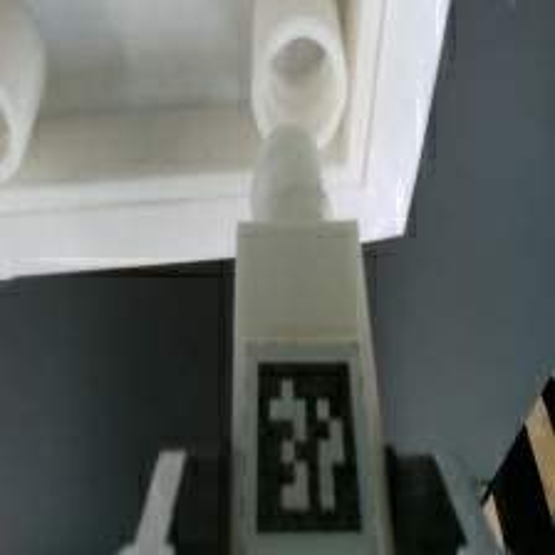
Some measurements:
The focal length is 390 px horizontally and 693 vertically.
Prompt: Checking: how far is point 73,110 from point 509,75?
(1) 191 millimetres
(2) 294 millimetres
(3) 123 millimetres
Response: 1

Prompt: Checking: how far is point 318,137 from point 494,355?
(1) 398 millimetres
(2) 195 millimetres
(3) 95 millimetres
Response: 2

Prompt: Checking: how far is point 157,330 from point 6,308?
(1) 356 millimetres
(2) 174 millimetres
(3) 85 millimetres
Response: 3

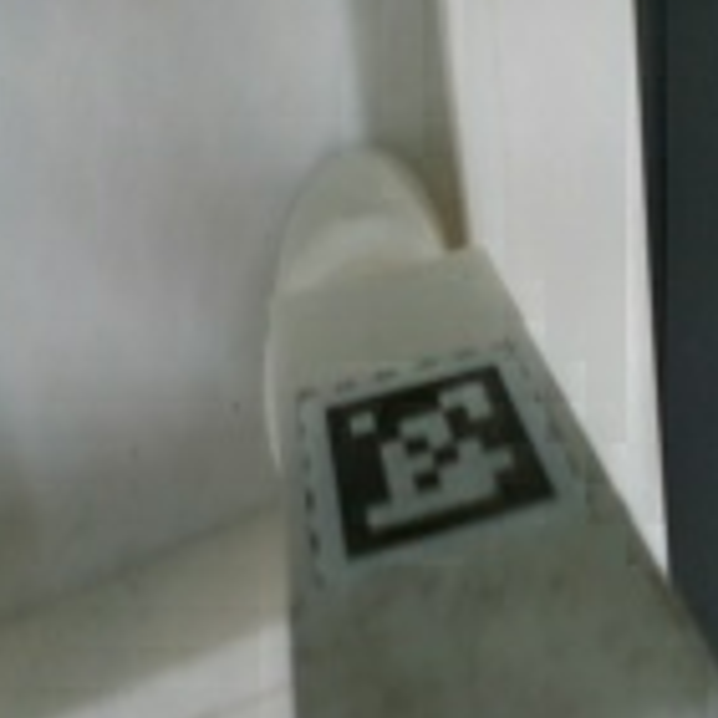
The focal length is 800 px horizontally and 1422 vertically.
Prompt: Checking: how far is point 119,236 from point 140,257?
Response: 4 millimetres

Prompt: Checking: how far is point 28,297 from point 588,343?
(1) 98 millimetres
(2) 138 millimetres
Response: 1

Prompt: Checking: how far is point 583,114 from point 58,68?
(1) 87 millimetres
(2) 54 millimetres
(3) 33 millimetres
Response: 1

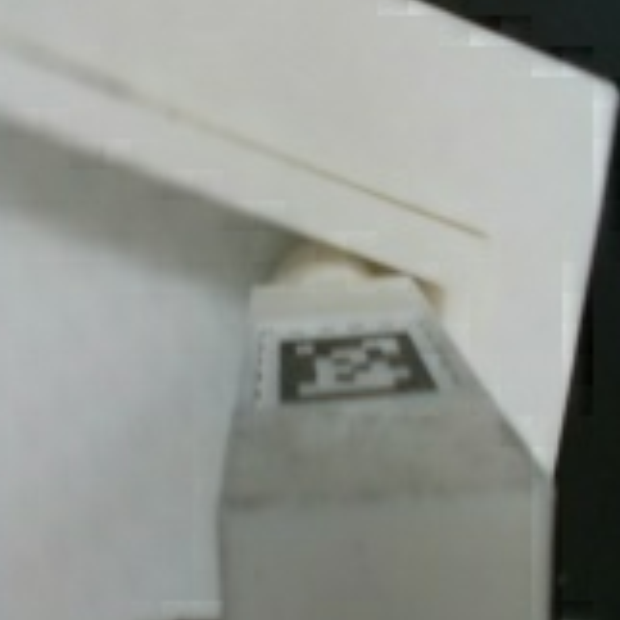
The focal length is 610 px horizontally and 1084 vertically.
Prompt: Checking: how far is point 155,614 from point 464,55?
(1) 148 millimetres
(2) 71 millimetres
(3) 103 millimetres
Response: 3

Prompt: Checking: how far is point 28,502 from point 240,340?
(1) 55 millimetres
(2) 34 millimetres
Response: 1

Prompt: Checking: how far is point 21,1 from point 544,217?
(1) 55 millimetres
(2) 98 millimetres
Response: 2

